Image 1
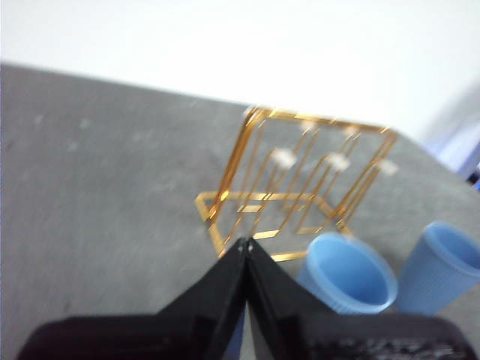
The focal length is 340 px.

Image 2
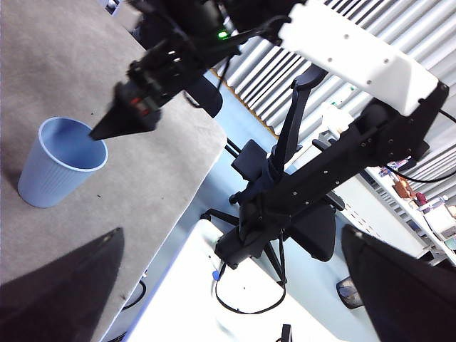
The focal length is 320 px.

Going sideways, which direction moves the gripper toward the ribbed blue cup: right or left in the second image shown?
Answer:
left
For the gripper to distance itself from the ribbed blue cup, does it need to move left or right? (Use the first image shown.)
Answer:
left
